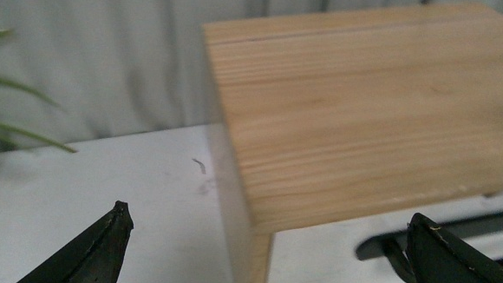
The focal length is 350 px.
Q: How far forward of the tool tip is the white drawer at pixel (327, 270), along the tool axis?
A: 9.0 cm
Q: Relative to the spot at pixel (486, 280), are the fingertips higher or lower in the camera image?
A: higher
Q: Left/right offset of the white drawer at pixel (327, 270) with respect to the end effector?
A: right by 6.0 cm
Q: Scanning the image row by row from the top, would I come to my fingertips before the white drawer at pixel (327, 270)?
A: yes
